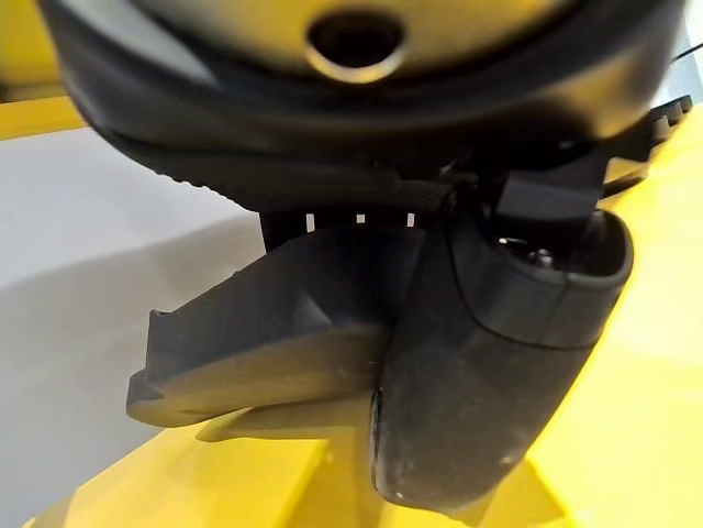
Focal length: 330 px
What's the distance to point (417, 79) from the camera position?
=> approximately 46 millimeters
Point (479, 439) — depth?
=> approximately 71 millimeters
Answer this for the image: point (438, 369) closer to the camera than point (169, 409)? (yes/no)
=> yes
